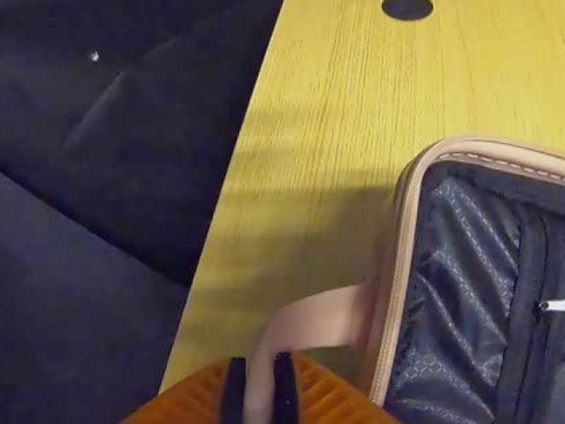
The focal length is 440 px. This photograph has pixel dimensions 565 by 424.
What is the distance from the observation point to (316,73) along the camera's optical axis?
1.237 feet

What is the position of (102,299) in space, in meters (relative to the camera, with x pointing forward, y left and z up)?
(0.484, 0.216, -0.126)

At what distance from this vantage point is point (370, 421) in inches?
3.81

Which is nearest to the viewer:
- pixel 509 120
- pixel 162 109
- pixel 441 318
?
pixel 441 318

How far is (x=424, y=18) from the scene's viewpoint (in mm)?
382

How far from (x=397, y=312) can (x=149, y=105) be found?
1.453 ft

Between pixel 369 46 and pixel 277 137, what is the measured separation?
0.146 m

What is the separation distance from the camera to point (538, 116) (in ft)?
1.026

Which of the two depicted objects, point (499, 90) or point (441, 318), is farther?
point (499, 90)

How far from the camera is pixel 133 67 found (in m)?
0.470

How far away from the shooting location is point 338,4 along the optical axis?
16.27 inches

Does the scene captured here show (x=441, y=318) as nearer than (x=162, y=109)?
Yes

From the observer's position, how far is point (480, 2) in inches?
14.79

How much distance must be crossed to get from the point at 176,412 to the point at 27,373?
1.397ft

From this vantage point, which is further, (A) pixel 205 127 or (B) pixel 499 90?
(A) pixel 205 127

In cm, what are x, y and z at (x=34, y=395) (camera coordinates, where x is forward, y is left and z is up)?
(40.3, 28.2, -25.4)

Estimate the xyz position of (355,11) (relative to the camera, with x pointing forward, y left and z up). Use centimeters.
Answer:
(40.4, -8.1, 23.8)

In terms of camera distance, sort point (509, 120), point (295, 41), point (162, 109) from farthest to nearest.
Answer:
point (162, 109) → point (295, 41) → point (509, 120)

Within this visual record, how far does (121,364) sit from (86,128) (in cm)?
33.6

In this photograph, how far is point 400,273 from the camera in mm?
152

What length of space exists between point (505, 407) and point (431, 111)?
0.861ft

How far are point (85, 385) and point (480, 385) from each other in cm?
45.6

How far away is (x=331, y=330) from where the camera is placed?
0.155 metres
